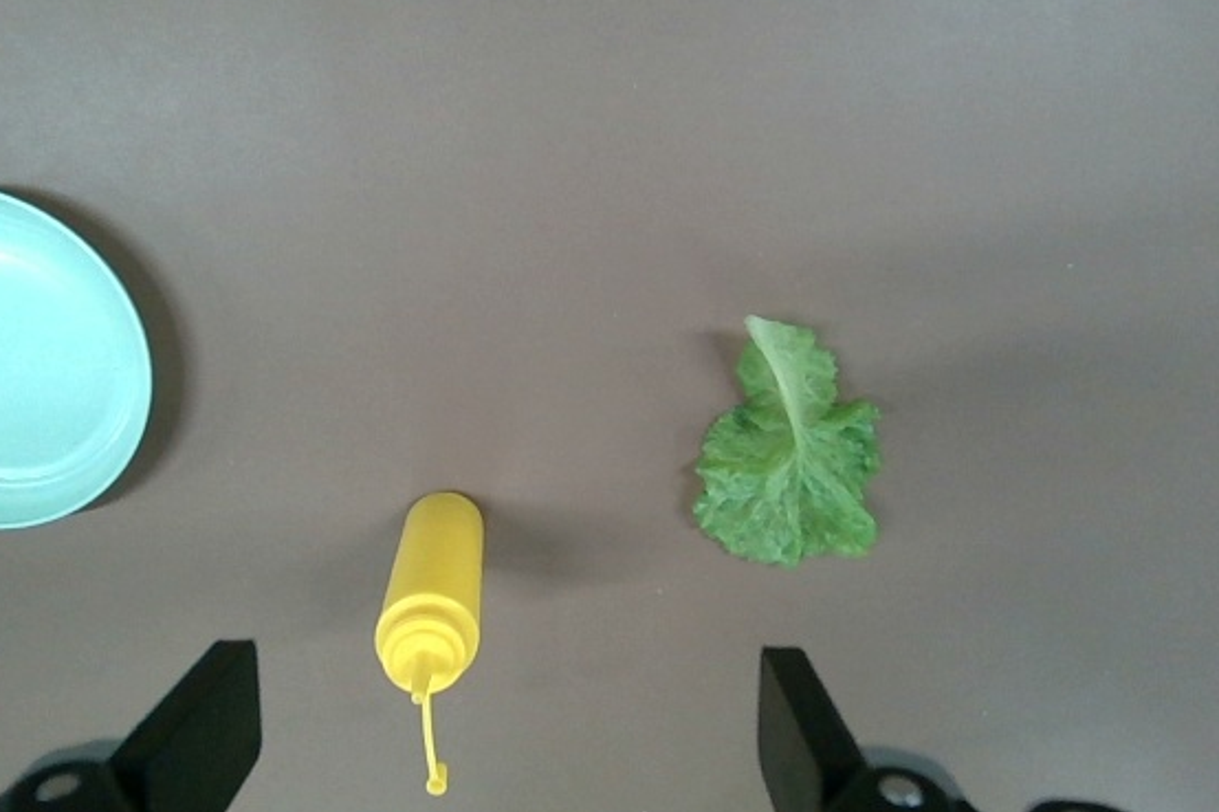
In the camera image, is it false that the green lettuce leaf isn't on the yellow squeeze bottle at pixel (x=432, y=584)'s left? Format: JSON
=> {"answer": "no"}
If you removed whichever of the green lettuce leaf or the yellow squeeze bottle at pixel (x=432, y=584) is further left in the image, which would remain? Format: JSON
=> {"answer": "the green lettuce leaf"}
